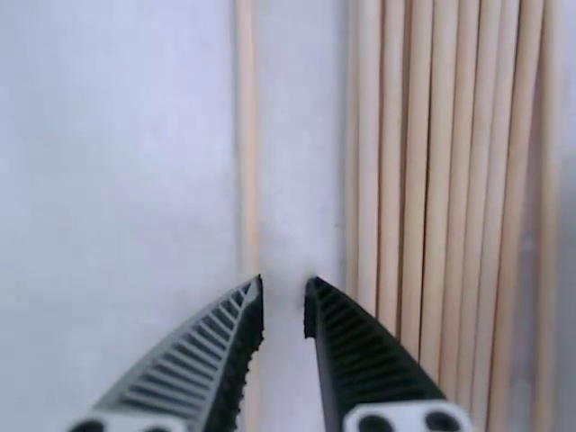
How far is the point at column 270, row 365 from me, looking through this camera?
=> It's about 143 mm away.
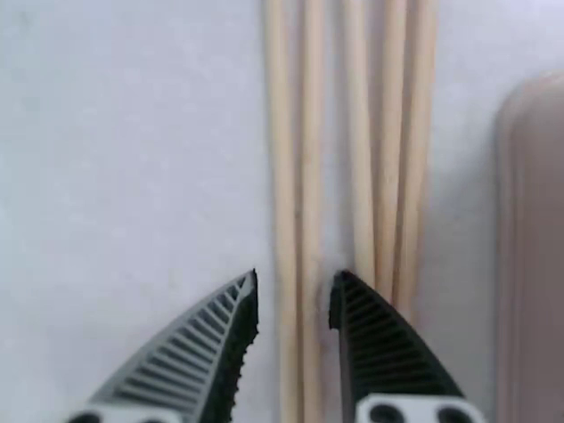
How far is the point at column 324, row 320 from me, looking through this camera?
=> It's about 132 mm away.
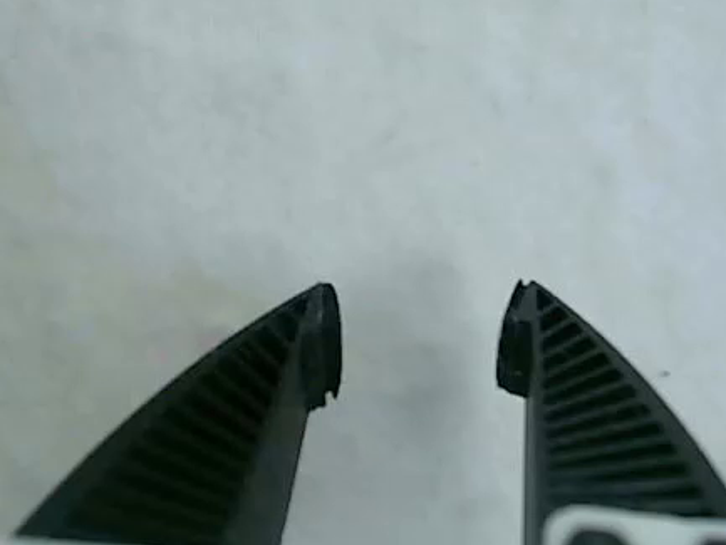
How far is the point at column 57, row 9 from me, looking through this camera?
=> It's about 210 mm away.
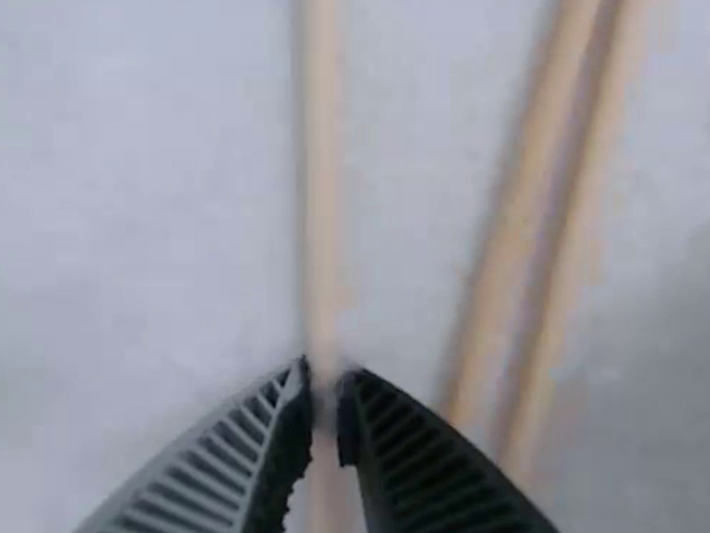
How far is the point at column 224, row 336 from me, looking through this camera?
=> It's about 128 mm away.
